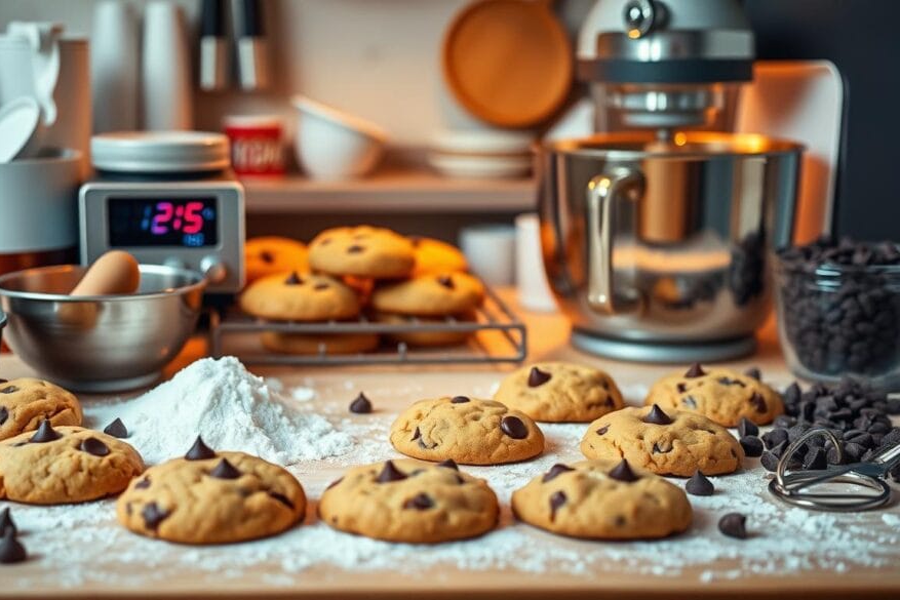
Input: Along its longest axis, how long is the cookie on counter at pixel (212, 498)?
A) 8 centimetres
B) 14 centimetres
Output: A)
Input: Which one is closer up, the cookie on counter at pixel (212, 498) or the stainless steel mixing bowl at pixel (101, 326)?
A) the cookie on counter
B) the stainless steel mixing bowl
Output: A)
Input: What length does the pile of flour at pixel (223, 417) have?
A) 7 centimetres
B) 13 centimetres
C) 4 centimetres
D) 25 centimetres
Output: B)
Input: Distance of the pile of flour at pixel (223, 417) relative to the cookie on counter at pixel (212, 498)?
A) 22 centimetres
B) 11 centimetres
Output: B)
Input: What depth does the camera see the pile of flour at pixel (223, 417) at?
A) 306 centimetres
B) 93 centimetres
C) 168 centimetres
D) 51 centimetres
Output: B)
